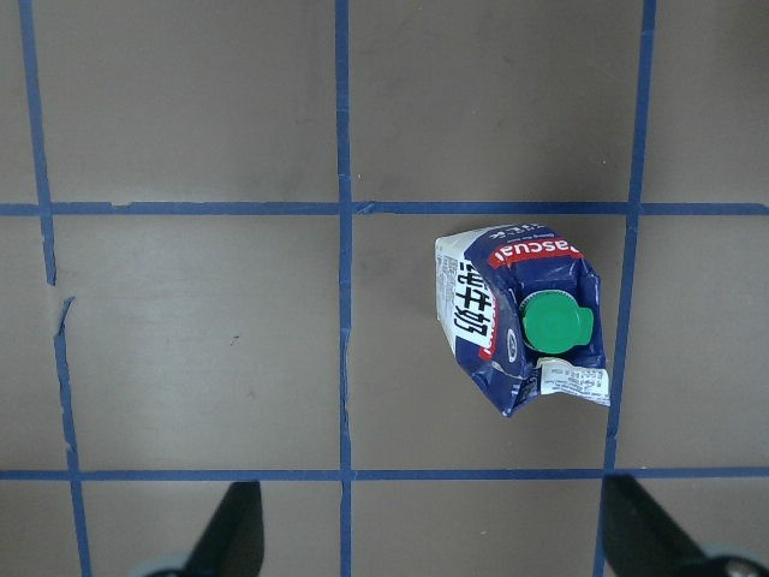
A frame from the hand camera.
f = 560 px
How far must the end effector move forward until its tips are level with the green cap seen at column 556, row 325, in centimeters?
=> Something like 12.5cm.
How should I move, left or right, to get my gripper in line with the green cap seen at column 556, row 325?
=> I'd say right.
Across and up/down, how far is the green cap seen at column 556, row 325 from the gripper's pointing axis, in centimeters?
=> It's 7.3cm to the right and 2.9cm up.
